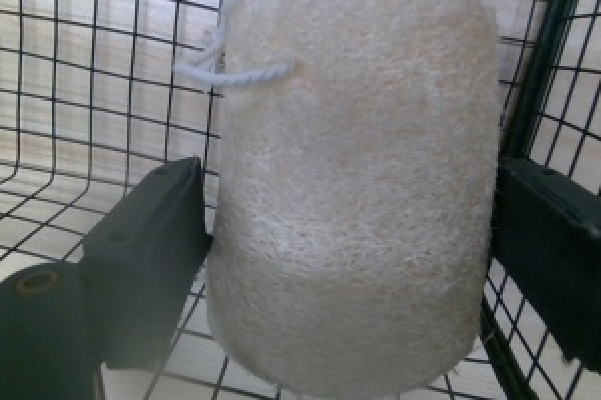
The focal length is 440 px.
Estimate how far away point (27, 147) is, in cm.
15.4
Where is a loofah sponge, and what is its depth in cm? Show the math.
Location: (346, 270)
Edges: (219, 177), (492, 201)
Size in the image = √((492 - 219)² + (201 - 177)²) = 274 px
Actual size ≈ 4.6 cm
Distance from the camera = focal length · actual size / size in the image = 440 · 4.6 / 274 = 7.4 cm
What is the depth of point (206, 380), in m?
0.173
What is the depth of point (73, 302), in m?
0.058
